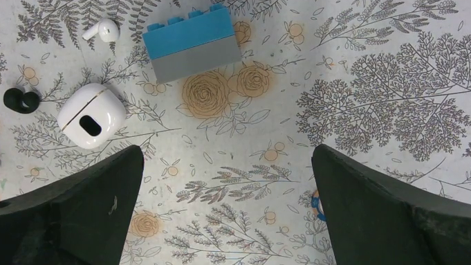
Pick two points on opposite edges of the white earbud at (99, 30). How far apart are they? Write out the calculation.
Physical size ~ 2.5 cm
Edge pixels: (88, 30), (118, 30)
Size in pixels = 118 - 88 = 30 px
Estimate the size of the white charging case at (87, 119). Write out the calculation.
Physical size ~ 5.2 cm
Edge pixels: (69, 138), (113, 93)
Size in pixels = sqrt((113 - 69)**2 + (138 - 93)**2) = 63 px
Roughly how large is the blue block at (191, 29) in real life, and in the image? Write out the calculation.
Physical size ~ 6.3 cm
Edge pixels: (145, 43), (230, 18)
Size in pixels = sqrt((230 - 145)**2 + (43 - 18)**2) = 89 px
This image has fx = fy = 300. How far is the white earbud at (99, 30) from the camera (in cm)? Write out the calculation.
Depth = focal length * physical size / size in pixels = 300 * 2.5 / 30 = 25.0 cm
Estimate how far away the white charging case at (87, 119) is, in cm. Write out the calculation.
Depth = focal length * physical size / size in pixels = 300 * 5.2 / 63 = 24.8 cm
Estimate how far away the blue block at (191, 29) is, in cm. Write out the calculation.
Depth = focal length * physical size / size in pixels = 300 * 6.3 / 89 = 21.2 cm
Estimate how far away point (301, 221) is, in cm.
27.9
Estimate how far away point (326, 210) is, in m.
0.131
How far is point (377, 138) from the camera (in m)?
0.255
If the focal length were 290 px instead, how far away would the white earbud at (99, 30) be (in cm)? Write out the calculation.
Depth = focal length * physical size / size in pixels = 290 * 2.5 / 30 = 24.2 cm
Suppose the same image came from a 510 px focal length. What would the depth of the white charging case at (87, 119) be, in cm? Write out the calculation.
Depth = focal length * physical size / size in pixels = 510 * 5.2 / 63 = 42.1 cm
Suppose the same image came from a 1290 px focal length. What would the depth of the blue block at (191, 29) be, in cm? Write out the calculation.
Depth = focal length * physical size / size in pixels = 1290 * 6.3 / 89 = 91.3 cm
